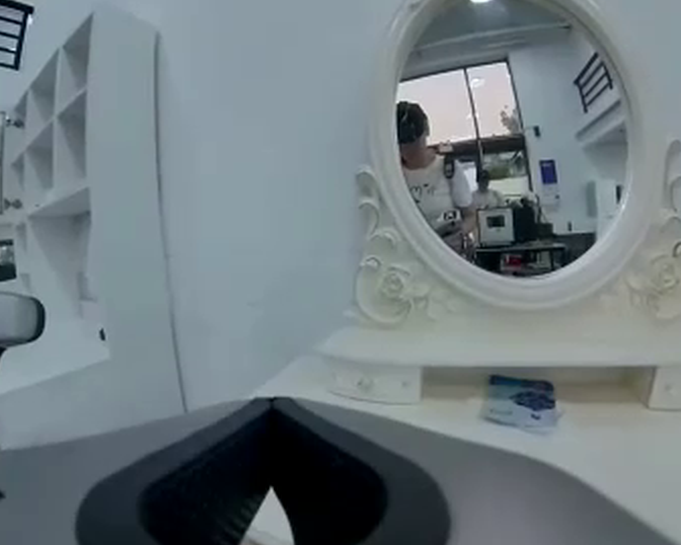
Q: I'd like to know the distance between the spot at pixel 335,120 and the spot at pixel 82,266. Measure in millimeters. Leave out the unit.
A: 1310
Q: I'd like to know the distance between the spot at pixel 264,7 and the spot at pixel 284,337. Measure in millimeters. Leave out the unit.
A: 882
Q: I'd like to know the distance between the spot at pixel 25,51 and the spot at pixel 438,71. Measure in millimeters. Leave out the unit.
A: 3285
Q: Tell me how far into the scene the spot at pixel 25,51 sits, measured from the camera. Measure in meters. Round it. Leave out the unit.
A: 1.34
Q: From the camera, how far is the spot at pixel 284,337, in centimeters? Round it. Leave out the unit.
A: 76
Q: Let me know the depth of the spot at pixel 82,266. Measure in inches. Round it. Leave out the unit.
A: 43
